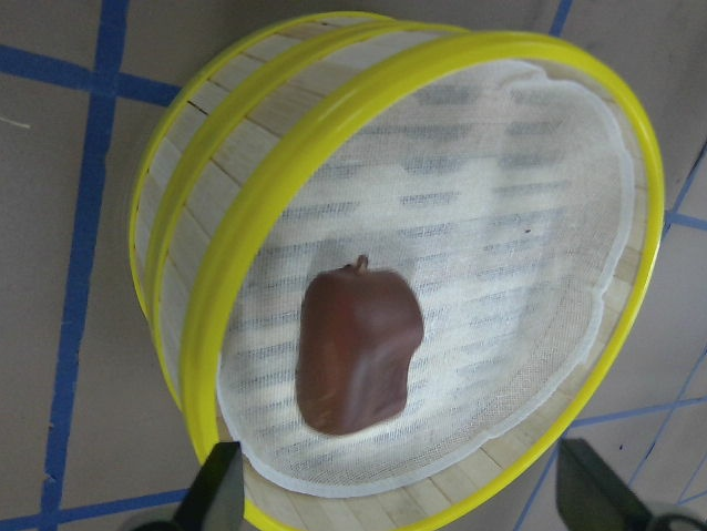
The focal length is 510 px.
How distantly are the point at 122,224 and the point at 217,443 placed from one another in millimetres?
138

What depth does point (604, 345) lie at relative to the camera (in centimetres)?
26.4

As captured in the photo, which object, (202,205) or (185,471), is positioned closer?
(202,205)

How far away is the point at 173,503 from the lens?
1.067 ft

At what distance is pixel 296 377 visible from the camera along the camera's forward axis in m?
0.21

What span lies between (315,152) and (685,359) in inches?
26.27

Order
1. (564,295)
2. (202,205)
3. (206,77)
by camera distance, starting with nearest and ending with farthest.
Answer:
(202,205) → (206,77) → (564,295)

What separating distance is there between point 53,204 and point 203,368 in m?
0.12

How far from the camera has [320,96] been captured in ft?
0.49

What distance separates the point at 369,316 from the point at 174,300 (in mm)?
70

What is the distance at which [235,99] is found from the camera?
0.18 metres

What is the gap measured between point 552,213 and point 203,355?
7.08 inches

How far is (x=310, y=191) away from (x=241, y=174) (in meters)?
0.03

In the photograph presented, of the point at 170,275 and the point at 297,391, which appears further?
the point at 297,391

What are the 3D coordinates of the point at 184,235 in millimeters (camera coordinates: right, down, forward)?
(-55, -10, 166)

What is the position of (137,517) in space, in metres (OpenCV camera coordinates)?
(-0.133, 0.155, 0.316)

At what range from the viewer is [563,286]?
27.3cm

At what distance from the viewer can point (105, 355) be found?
0.26m

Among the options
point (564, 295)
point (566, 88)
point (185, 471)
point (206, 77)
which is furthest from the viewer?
point (185, 471)

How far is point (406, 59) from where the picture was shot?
145 millimetres

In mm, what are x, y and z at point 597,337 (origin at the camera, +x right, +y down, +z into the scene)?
(128, 38, 266)

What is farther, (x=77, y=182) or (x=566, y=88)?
(x=77, y=182)

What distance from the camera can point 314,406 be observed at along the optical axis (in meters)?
0.21
